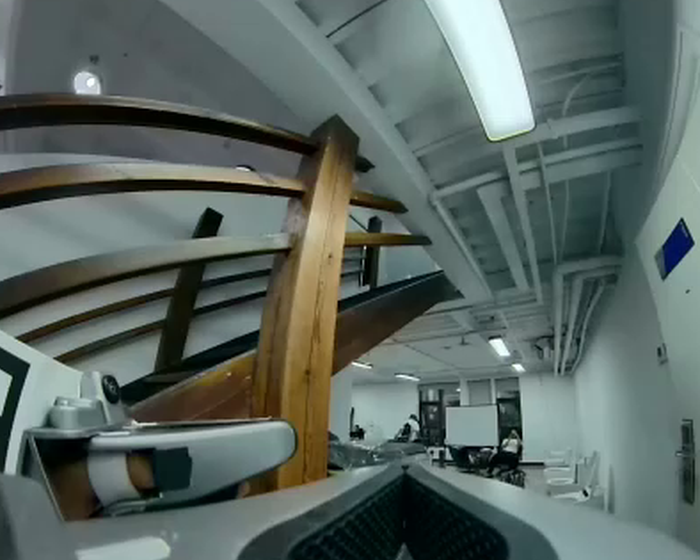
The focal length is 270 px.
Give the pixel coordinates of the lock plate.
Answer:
(686,463)

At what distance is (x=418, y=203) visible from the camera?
138.3cm

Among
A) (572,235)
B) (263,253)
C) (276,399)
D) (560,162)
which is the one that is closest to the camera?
(276,399)

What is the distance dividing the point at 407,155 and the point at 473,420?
4.490 m

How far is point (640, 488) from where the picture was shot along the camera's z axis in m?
0.738

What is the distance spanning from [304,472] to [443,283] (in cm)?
163.1

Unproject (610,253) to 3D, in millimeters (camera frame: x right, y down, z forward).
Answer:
(1676, -266, 1284)

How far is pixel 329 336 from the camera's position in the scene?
69.3 cm

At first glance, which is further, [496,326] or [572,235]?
[496,326]

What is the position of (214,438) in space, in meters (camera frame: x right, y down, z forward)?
(-0.064, 0.067, 0.105)

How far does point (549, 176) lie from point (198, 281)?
2.071m

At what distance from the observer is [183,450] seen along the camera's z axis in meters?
0.094

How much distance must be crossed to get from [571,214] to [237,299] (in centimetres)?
234.9

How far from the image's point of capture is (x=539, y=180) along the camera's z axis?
1053mm

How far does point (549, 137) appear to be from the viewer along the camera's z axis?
83.2 cm

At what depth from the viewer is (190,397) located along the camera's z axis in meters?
0.530

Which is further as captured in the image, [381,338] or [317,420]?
[381,338]

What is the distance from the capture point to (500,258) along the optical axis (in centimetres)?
202.7
